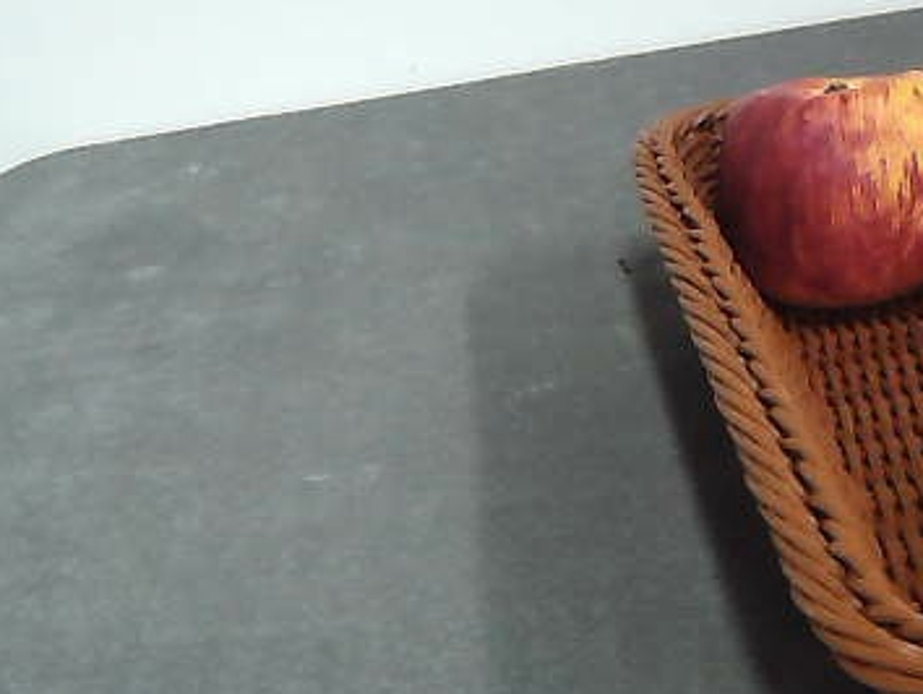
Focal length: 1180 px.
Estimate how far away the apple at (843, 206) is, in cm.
34.6
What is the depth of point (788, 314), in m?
0.381
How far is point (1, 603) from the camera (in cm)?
35.4
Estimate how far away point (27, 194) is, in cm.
70.8
